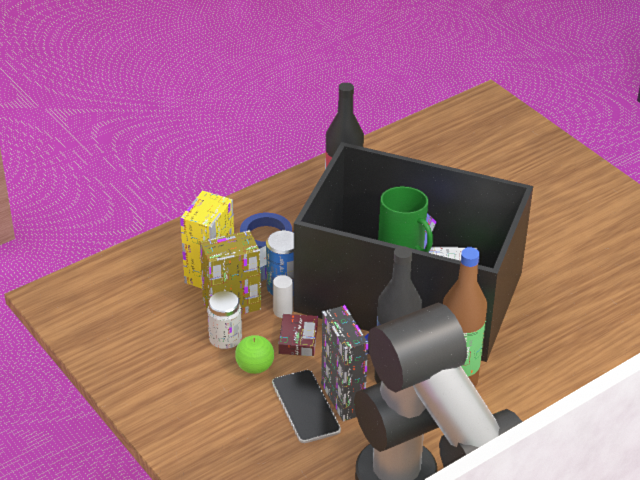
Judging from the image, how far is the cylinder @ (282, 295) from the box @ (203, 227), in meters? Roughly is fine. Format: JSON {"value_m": 0.2}
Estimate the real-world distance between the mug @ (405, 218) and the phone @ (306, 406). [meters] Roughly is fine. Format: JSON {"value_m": 0.4}
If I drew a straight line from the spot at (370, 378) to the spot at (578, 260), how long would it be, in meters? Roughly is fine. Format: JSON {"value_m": 0.5}
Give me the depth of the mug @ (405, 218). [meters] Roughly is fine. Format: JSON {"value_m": 2.7}
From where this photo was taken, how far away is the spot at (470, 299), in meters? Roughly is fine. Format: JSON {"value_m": 2.5}
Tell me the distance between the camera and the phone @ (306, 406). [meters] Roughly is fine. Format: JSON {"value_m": 2.6}
